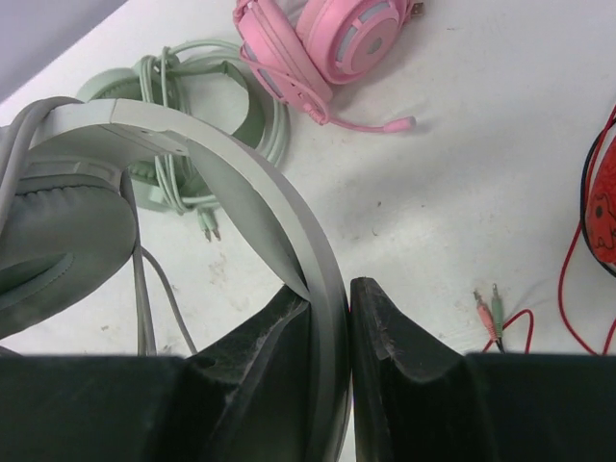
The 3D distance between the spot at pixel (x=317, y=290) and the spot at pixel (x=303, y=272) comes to 8 millimeters.
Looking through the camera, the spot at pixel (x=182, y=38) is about 497 millimeters away.
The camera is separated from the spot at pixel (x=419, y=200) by 398 millimeters.
